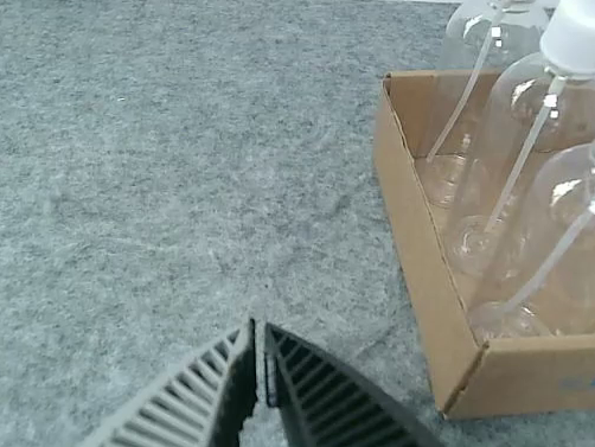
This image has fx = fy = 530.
Q1. Estimate the camera's range to the point at (26, 128). Tell me briefly.
A1. Close to 31.7 centimeters.

Q2. Give me the range from the camera to the point at (215, 166). Tell me briefly.
A2. 30.2 centimeters, roughly.

Q3. Between the point at (296, 250) and the point at (357, 27), what's closest to the camera? Answer in a sentence.
A3. The point at (296, 250) sits closer.

